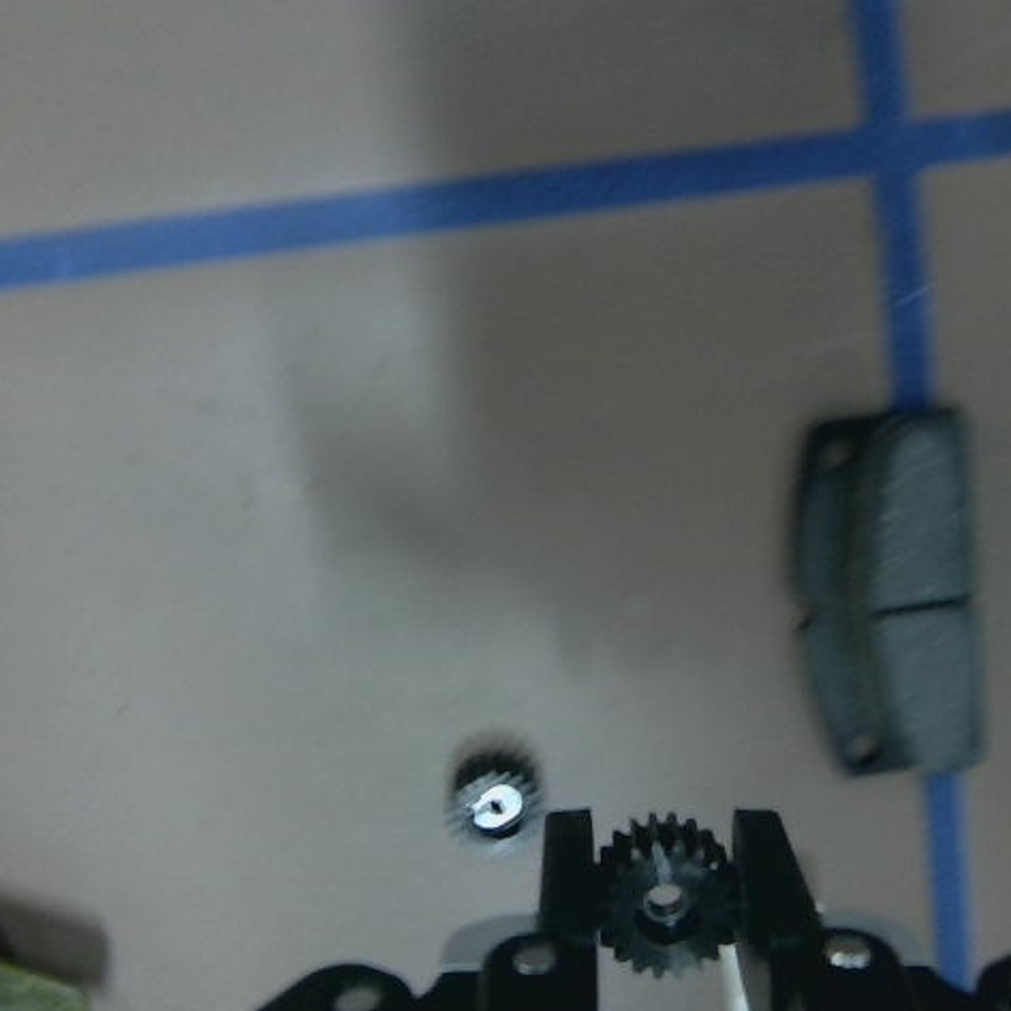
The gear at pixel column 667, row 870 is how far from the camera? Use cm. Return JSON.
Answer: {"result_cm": 13.8}
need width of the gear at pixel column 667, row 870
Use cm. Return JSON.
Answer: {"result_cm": 1.7}
